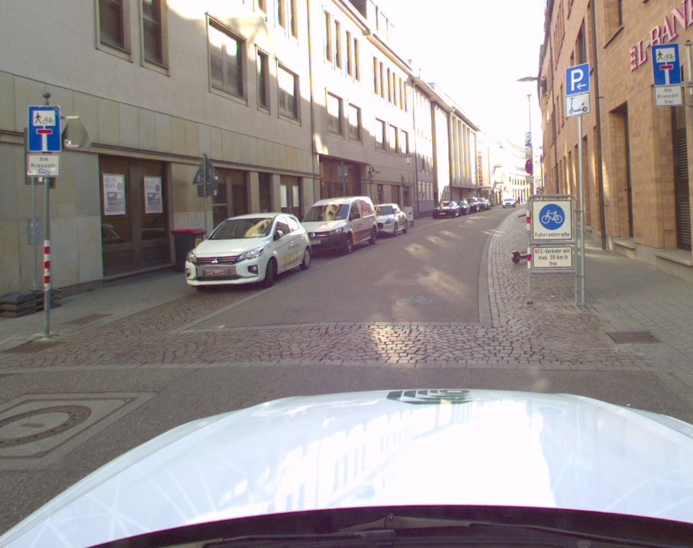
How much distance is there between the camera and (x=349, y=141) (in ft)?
88.8

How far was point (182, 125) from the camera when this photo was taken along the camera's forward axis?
13.6 metres

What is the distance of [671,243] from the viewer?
8971 mm

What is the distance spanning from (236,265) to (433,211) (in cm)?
3962

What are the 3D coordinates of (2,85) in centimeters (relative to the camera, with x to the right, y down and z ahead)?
(-562, -314, 896)

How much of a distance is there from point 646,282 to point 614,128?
541 cm

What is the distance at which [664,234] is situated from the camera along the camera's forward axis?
29.5ft

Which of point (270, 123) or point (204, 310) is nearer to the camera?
point (204, 310)

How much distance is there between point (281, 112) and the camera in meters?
19.8

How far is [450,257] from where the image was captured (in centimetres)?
1300

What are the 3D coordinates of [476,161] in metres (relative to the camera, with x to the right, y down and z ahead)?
(20.41, -17.20, 75.27)

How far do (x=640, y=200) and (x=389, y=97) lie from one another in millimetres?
27649

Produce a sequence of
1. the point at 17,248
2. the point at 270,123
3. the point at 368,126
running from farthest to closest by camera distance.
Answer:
the point at 368,126 → the point at 270,123 → the point at 17,248

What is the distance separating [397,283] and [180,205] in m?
6.99

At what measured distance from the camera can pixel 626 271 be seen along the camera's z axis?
9105 mm

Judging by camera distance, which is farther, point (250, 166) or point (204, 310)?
point (250, 166)

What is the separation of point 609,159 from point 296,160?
12.9 metres

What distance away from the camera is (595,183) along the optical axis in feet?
47.6

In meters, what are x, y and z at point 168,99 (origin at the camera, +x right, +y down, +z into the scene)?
(-4.39, -4.38, 13.03)

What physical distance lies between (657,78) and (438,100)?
45.3m

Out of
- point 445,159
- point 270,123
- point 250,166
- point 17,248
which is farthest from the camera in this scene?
point 445,159

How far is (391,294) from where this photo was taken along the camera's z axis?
8459mm
